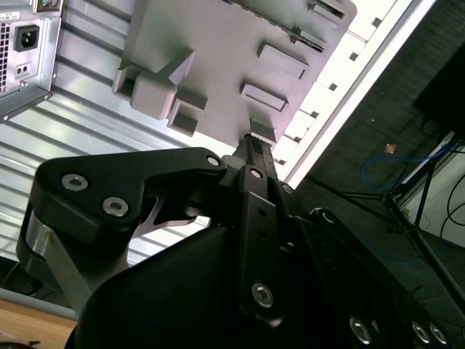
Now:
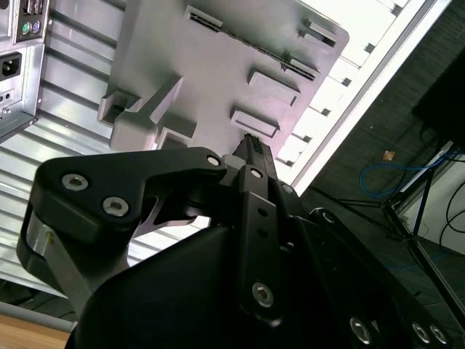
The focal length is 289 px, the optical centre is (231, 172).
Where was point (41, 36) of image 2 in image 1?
[58, 9]
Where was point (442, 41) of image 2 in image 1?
[443, 34]
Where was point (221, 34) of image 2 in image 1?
[234, 6]
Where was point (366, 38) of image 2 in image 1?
[373, 13]
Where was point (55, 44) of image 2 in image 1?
[71, 19]
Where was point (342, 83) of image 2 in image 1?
[349, 57]
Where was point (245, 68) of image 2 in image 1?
[255, 41]
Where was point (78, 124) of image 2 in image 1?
[91, 100]
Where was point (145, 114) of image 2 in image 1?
[164, 74]
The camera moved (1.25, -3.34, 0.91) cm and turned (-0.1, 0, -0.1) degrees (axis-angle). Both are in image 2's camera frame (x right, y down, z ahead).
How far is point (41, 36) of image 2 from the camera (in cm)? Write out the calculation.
Same point in image 1: (58, 9)
Lens distortion: small
With the camera's turn undone = (58, 9) rotated by (0.1, 0, 0.1) degrees = (58, 8)
Shift in y = 8 - 36 = -28 px
Pixels from centre = 8 - 172 = -164 px
Depth = (focal length × move down - pixels from centre × move ahead) / shift = (289 × (-3.34) - (-164) × 0.91) / (-28) = (-965.26 - (-149.24)) / (-28) = -816.02 / (-28) = 29.1 cm
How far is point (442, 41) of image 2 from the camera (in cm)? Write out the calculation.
Same point in image 1: (443, 34)
Lens distortion: small
With the camera's turn undone = (443, 34) rotated by (0.1, 0, 0.1) degrees = (443, 34)
Shift in y = 34 - 41 = -7 px, too small to triangulate
Depth ≈ 104.1 cm
